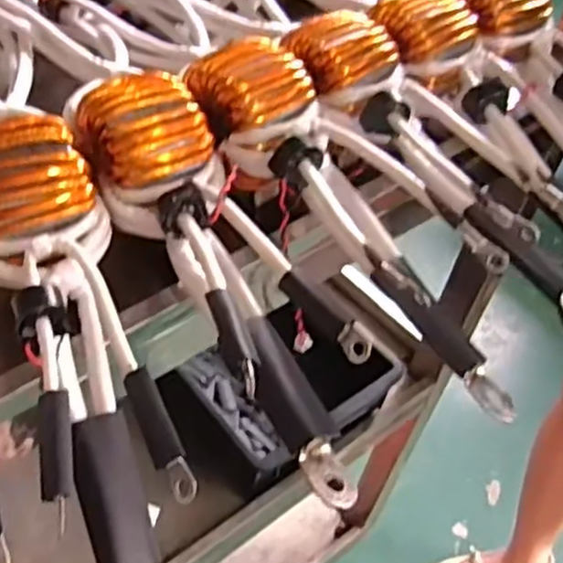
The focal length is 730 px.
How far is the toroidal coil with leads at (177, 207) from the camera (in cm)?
35.8
